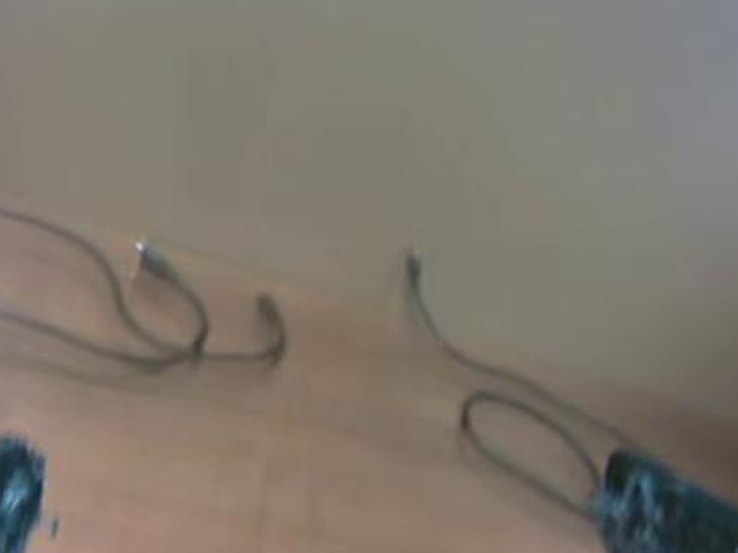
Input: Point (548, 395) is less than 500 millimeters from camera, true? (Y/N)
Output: N
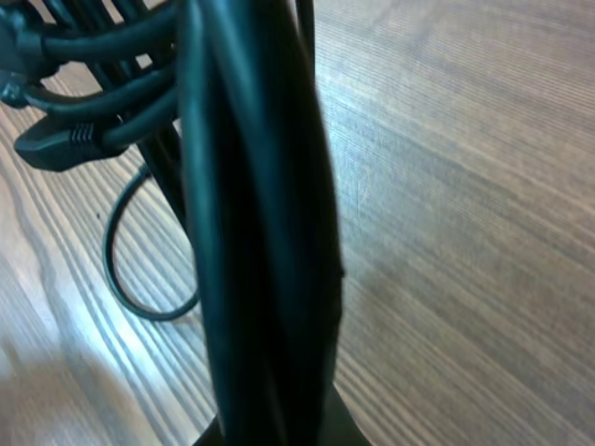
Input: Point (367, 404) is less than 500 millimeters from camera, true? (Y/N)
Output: Y
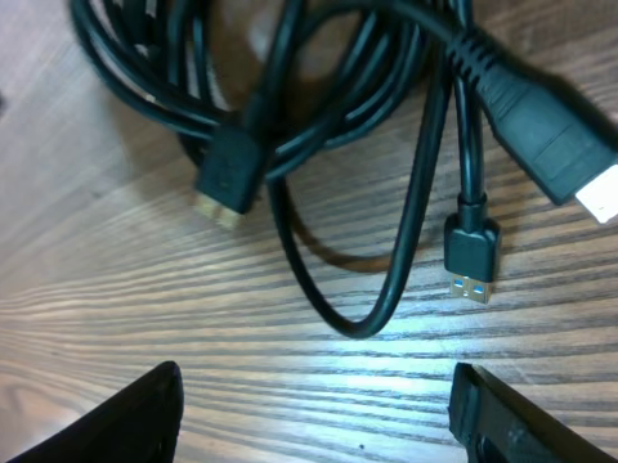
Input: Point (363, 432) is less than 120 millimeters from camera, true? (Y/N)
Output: N
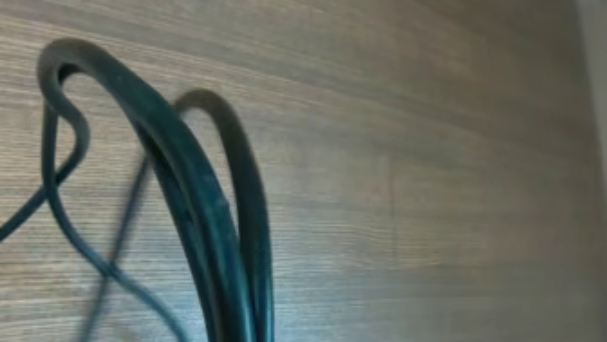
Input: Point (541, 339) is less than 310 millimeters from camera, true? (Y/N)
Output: N
